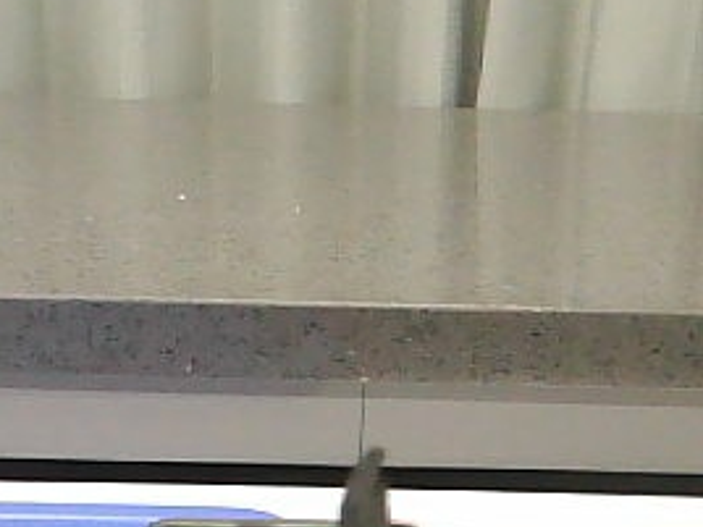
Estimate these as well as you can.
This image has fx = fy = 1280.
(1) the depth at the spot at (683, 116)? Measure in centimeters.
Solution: Looks like 116.7 centimeters.
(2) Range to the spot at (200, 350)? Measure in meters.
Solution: About 0.612 meters from the camera.
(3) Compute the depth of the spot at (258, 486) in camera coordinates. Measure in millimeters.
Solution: Estimated at 637 millimeters.
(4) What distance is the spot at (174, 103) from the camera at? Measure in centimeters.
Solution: Approximately 118.1 centimeters.
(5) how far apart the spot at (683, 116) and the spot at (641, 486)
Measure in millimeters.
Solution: About 605 millimeters apart.
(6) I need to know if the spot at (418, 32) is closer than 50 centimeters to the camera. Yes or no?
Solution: No
